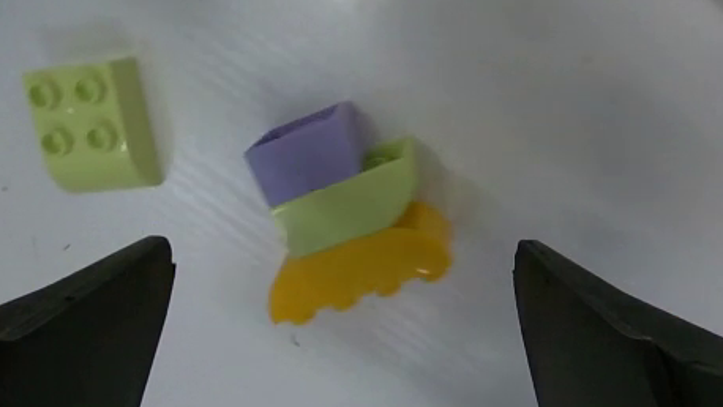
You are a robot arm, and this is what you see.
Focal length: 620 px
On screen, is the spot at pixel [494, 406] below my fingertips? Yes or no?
Yes
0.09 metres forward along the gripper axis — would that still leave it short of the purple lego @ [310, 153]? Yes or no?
No
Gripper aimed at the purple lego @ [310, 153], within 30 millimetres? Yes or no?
Yes
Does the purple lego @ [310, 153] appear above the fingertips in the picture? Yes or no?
Yes
